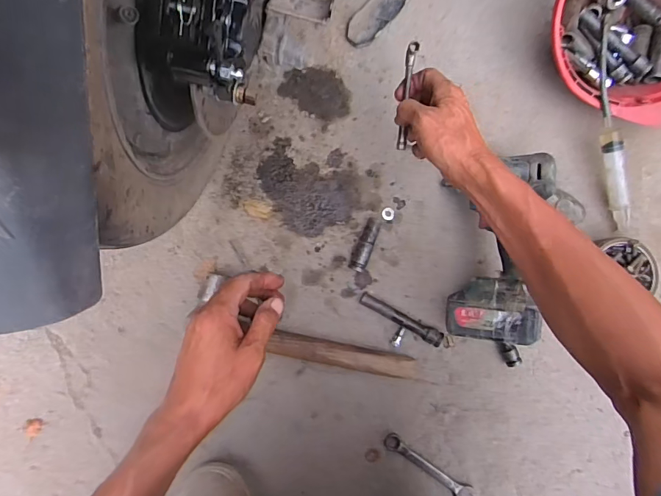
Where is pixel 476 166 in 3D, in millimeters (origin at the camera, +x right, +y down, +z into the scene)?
(142, -79, 393)

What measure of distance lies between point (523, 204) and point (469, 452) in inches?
15.79

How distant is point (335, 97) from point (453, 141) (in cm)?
27.0

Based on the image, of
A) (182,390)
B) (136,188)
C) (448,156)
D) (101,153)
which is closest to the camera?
(101,153)

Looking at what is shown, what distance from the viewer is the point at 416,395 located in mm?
587

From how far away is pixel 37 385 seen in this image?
1.897ft

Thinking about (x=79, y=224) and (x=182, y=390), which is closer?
(x=79, y=224)

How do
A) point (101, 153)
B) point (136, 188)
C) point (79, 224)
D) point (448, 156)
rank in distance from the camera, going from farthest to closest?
point (448, 156) → point (136, 188) → point (101, 153) → point (79, 224)

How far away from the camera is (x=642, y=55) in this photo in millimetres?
571

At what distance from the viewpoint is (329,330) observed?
59.1 centimetres

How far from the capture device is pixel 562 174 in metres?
0.627

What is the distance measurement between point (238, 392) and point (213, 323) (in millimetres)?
64

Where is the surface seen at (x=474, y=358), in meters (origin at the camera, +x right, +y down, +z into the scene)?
(0.212, 0.161, 0.598)

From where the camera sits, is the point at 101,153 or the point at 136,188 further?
the point at 136,188

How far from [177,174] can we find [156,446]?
240 mm

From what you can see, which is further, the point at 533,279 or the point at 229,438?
the point at 229,438

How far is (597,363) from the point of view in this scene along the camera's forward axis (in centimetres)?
33.8

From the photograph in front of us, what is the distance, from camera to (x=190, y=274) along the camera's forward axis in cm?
59.6

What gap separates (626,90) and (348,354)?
567mm

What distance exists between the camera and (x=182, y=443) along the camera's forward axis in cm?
34.4

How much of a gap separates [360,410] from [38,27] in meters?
0.550

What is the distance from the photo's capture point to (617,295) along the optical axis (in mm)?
320

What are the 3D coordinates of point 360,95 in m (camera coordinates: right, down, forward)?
(0.046, -0.225, 0.614)
